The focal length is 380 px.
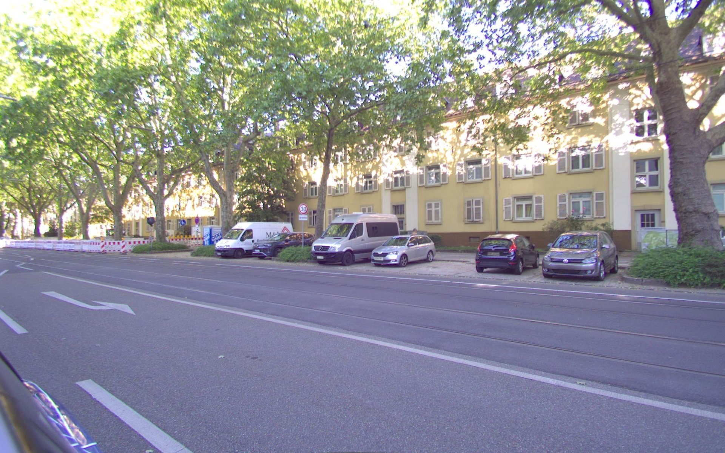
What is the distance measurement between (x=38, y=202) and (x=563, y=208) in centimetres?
7648

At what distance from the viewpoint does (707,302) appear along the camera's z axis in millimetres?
7394

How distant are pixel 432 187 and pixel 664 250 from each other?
19.0 m

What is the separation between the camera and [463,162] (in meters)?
28.7

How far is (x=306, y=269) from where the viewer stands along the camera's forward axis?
55.3 ft

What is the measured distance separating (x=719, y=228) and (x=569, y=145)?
14.3 metres

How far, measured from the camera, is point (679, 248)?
458 inches

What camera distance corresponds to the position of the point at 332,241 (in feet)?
60.4

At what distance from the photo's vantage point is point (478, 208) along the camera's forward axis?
91.4 ft

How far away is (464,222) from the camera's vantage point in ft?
93.6

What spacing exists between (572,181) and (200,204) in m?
45.5

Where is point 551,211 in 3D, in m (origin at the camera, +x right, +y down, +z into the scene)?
(12.85, -0.86, 24.85)

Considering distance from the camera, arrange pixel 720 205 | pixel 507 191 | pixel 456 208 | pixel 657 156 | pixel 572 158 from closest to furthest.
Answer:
pixel 720 205 → pixel 657 156 → pixel 572 158 → pixel 507 191 → pixel 456 208

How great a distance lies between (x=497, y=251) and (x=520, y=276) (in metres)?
1.18

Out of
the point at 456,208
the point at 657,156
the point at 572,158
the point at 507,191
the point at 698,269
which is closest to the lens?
the point at 698,269

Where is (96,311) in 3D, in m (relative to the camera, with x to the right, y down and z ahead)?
(-5.07, 1.63, 7.33)

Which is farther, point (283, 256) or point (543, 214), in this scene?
point (543, 214)

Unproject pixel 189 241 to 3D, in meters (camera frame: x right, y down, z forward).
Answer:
(-18.97, 1.77, 42.72)

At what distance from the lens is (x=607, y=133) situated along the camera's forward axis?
23.0 metres

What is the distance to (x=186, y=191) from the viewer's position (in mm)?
54099

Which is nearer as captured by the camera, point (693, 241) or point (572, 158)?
point (693, 241)

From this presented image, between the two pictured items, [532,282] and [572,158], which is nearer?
[532,282]

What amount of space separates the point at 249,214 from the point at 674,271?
106 ft
